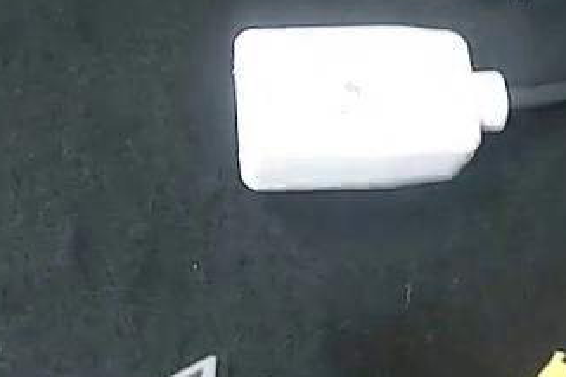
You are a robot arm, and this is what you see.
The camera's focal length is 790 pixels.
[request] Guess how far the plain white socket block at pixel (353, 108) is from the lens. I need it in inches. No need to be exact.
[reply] About 6 inches.
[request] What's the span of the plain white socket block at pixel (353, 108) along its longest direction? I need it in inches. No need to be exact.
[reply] About 2 inches.
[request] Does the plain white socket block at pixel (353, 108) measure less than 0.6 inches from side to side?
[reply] Nope.
